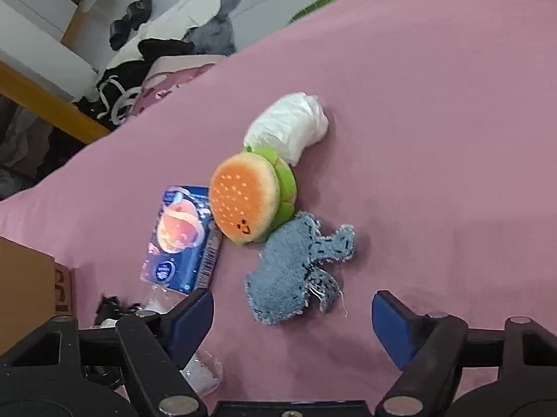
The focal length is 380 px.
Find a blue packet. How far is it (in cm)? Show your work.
Location: (185, 241)
Opposite edges: (171, 289), (202, 187)
Span in the image = √((202 - 171)² + (289 - 187)²) = 107 px
True span ≈ 6.9 cm
Depth = focal length · true span / span in the image = 380 · 6.9 / 107 = 24.5 cm
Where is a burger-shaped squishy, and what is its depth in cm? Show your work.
Location: (253, 191)
Opposite edges: (237, 155), (268, 234)
Span in the image = √((268 - 237)² + (234 - 155)²) = 85 px
True span ≈ 4.7 cm
Depth = focal length · true span / span in the image = 380 · 4.7 / 85 = 21.0 cm
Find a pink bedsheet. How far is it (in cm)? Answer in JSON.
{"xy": [504, 156], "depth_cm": 16.7}
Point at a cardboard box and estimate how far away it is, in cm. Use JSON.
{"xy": [26, 285], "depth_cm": 27.4}
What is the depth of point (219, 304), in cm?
22.9
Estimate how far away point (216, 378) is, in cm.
20.8
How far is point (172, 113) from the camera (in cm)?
32.6
